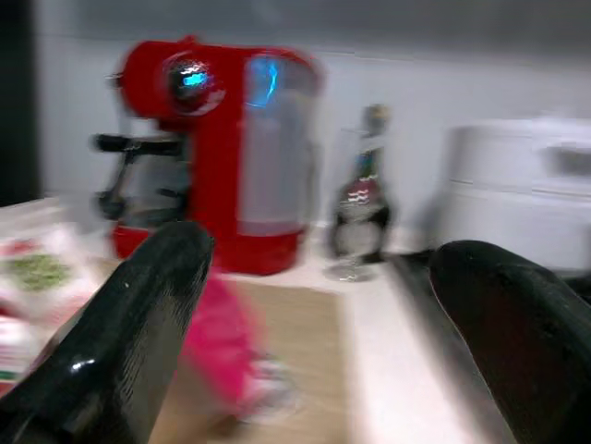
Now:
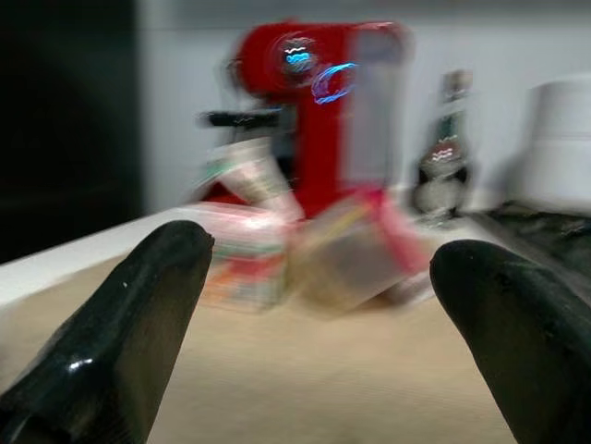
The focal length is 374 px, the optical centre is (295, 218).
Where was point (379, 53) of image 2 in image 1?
[289, 81]
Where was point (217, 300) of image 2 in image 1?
out of view
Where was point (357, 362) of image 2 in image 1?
out of view
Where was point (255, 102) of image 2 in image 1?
[146, 127]
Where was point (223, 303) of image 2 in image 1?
out of view
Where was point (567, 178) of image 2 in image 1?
[482, 228]
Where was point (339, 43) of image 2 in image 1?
[239, 68]
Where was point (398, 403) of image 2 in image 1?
out of view
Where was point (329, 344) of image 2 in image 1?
out of view
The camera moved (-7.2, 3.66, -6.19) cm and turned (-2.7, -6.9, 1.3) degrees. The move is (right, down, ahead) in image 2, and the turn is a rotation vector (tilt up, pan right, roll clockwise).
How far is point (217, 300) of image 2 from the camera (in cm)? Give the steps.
In image 1: out of view, so can't triangulate
Estimated depth: about 24.7 cm
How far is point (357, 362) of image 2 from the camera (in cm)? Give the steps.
In image 1: out of view, so can't triangulate
Estimated depth: about 21.0 cm
